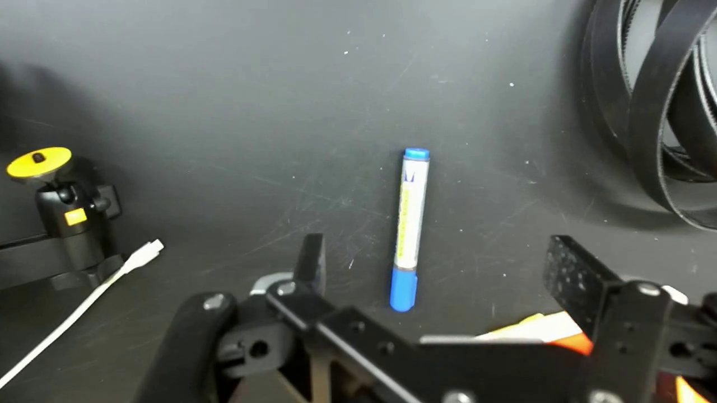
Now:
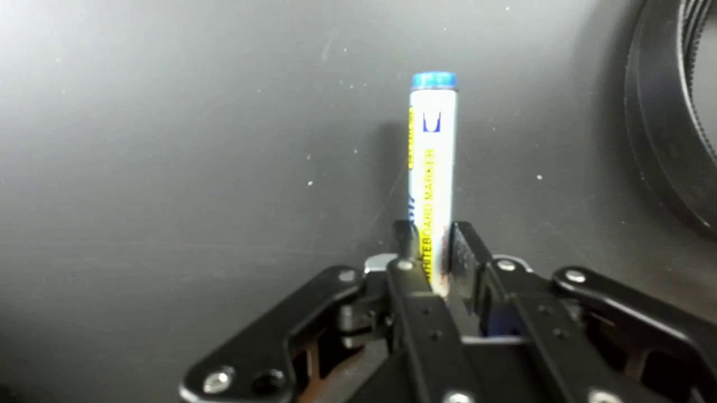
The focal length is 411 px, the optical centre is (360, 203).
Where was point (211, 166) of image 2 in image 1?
[275, 21]
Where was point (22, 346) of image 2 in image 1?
[107, 131]
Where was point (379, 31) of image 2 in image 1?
out of view
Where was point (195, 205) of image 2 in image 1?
[257, 49]
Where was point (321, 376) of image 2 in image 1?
on the gripper
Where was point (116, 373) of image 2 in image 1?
[174, 167]
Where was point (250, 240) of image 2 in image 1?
[292, 85]
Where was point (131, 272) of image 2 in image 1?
[200, 91]
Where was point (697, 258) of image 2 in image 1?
[608, 169]
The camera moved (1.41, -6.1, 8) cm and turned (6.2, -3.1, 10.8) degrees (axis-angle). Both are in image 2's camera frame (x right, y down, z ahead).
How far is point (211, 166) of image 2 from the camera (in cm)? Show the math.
Match in image 1: (275, 21)
Lens distortion: small
With the camera's turn undone = (275, 21) rotated by (-6.2, 3.1, -10.8) degrees = (274, 89)
Shift in y = 89 - 166 = -77 px
Pixels from centre = 89 - 203 = -114 px
Depth = (focal length × move down - pixels from centre × move ahead) / shift = (411 × (-6.1) - (-114) × 8) / (-77) = (-2507.1 - (-912)) / (-77) = -1595.1 / (-77) = 20.7 cm
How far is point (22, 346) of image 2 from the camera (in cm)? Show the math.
Match in image 1: (107, 131)
Lens distortion: small
With the camera's turn undone = (107, 131) rotated by (-6.2, 3.1, -10.8) degrees = (134, 222)
Shift in y = 222 - 346 = -124 px
Pixels from centre = 222 - 203 = 19 px
Depth = (focal length × move down - pixels from centre × move ahead) / shift = (411 × (-6.1) - 19 × 8) / (-124) = (-2507.1 - 152) / (-124) = -2659.1 / (-124) = 21.4 cm
